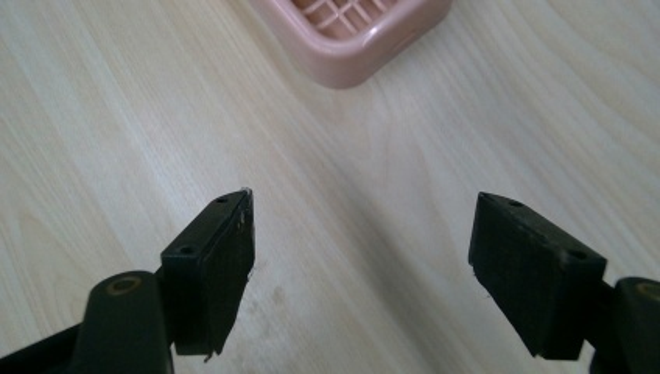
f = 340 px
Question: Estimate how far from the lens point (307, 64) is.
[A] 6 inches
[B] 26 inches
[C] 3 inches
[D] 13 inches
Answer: [A]

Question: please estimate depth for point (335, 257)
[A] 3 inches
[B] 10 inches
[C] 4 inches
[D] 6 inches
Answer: [D]

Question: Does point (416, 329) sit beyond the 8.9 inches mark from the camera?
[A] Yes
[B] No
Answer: [B]

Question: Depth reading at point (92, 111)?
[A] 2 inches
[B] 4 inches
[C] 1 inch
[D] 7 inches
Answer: [D]

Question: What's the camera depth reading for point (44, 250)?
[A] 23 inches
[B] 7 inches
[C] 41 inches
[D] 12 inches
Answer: [B]

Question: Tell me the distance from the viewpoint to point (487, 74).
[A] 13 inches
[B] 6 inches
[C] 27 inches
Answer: [B]

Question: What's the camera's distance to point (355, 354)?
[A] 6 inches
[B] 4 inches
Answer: [A]

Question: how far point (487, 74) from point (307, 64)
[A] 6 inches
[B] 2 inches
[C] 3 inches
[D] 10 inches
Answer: [C]

